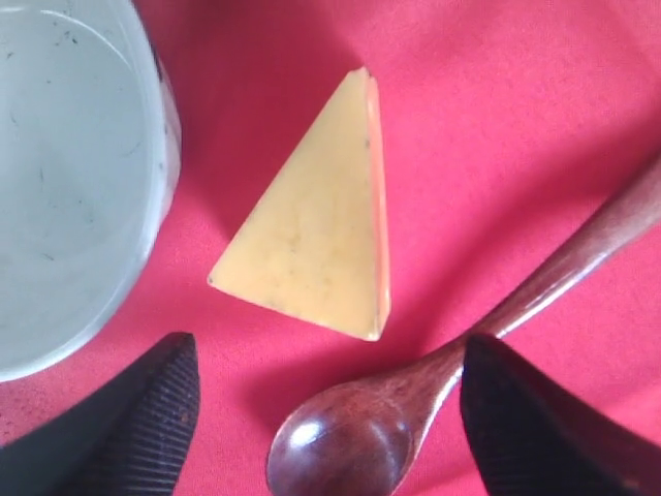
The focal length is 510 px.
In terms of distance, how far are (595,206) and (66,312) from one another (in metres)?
0.157

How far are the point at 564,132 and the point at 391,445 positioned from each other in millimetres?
108

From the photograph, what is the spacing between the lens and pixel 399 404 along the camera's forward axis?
160mm

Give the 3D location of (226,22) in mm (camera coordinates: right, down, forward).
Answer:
(-31, -63, 158)

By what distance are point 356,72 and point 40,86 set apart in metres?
0.111

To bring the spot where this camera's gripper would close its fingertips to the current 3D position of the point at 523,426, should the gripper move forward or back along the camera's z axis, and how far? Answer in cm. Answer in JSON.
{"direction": "back", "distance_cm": 3.1}

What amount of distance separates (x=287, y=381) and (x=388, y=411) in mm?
37

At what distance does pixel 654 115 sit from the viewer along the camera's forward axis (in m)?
0.142

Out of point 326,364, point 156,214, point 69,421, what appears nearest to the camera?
point 69,421

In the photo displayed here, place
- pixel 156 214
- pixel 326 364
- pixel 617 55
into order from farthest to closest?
pixel 326 364, pixel 617 55, pixel 156 214

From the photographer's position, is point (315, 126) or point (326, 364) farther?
point (326, 364)

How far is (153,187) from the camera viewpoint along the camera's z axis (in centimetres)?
11.3

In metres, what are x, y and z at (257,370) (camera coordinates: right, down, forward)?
(-0.024, 0.049, 0.176)

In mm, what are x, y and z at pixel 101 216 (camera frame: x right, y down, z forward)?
(-76, -4, 172)

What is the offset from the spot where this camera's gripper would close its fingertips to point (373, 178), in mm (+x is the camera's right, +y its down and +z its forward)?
(10, -46, 11)

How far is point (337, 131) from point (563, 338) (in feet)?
0.312

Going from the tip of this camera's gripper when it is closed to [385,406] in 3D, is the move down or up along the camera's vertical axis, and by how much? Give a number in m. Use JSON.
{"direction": "down", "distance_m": 0.022}

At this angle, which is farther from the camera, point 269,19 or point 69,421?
point 269,19

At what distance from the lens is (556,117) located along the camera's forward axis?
0.481 feet

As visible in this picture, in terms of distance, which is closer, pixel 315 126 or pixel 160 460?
pixel 160 460

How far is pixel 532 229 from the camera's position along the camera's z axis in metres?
0.153

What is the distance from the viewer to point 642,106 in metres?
0.142

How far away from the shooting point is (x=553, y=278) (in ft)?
0.474

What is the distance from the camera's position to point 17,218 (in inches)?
6.99

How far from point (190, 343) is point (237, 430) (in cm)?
8.5

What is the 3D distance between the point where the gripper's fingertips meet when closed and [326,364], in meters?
0.053

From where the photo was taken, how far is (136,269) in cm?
12.1
